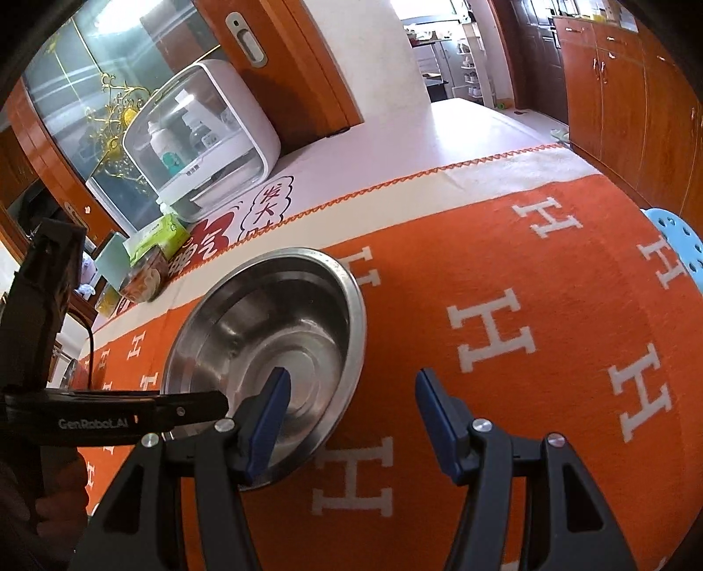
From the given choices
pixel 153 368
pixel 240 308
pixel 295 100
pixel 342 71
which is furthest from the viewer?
pixel 295 100

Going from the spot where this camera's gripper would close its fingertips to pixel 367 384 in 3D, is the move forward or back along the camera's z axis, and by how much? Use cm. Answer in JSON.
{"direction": "forward", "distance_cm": 2.3}

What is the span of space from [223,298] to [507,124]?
16.63 inches

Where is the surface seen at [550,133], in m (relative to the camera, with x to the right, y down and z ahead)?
(1.678, -1.434, 1.459)

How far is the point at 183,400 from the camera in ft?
0.395

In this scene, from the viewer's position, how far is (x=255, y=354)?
0.624 ft

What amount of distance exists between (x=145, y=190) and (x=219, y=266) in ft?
1.904

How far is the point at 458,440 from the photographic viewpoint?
68 millimetres

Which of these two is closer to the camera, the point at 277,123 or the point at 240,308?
the point at 240,308

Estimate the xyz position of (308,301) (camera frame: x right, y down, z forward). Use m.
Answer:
(-0.029, 0.000, 0.178)

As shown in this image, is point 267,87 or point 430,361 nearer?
point 430,361

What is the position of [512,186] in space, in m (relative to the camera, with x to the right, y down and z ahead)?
(0.147, -0.107, 0.200)

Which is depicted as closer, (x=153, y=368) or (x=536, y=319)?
(x=536, y=319)

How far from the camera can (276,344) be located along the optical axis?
0.188 metres

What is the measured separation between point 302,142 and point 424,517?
2.097 ft

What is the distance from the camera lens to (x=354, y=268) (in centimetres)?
21.2

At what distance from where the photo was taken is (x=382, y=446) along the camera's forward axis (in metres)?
0.127

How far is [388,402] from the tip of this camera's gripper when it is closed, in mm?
29

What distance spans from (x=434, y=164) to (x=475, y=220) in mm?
116

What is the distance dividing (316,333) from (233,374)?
75mm

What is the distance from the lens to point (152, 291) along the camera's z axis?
345mm

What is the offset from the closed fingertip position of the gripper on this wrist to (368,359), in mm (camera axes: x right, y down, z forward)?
(9, -2, 32)

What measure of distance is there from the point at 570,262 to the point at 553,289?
30 mm

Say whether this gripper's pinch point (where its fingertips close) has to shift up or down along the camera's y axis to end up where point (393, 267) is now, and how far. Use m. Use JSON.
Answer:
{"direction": "up", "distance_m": 0.063}

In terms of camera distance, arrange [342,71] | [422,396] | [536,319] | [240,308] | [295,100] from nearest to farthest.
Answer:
[422,396] < [536,319] < [240,308] < [342,71] < [295,100]

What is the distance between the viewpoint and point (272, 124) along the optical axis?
0.471m

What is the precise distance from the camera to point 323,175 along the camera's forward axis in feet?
1.163
